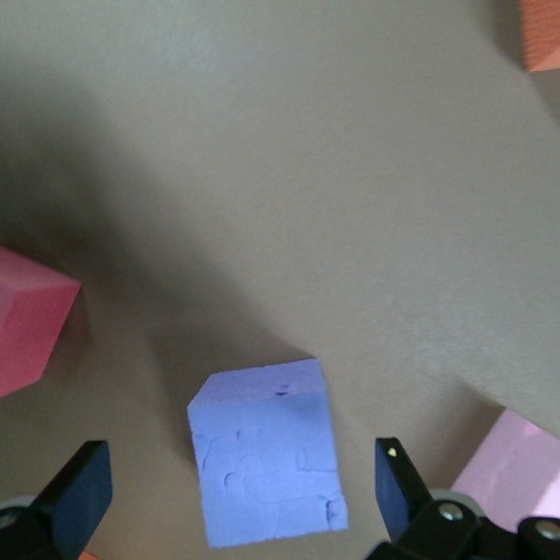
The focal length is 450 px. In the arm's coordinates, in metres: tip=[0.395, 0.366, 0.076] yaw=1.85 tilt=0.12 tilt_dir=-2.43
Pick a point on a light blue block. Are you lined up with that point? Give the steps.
Light blue block: pixel (261, 426)
Spot straight below the gripper: (249, 427)
Offset right in the picture ≈ 0.005 m
Offset up in the picture ≈ 0.001 m
Picture right, in the arm's axes = (cos(yaw), sin(yaw)) = (cos(1.85), sin(1.85)) = (-0.276, 0.961)
Picture up, in the arm's axes = (-sin(yaw), cos(yaw)) = (-0.961, -0.276)
Move = offset right × picture right + offset up × picture up = 0.005 × (-0.276, 0.961) + 0.001 × (-0.961, -0.276) = (-0.002, 0.005) m
Target = tip + move = (0.395, 0.366) + (-0.002, 0.005) = (0.393, 0.371) m
Length of the move = √((-0.002)² + 0.005²) = 0.005 m
Lined up (within 0.02 m)? 0.005 < 0.02, so yes
